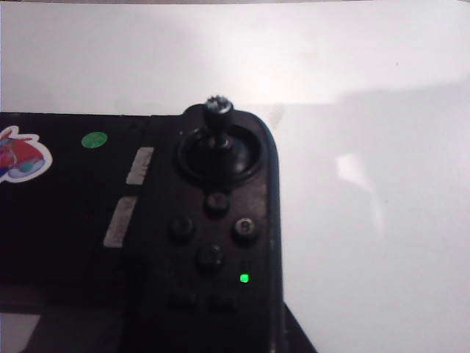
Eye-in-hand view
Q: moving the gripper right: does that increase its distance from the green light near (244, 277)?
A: No.
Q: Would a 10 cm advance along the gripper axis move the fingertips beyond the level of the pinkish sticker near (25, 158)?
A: Yes.
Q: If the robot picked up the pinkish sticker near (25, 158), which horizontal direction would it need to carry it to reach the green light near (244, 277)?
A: Right.
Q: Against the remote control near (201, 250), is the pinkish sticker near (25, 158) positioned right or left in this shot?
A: Left.
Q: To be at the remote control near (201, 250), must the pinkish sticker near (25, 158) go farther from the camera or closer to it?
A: Closer.
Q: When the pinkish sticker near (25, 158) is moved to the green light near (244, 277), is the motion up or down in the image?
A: Down.
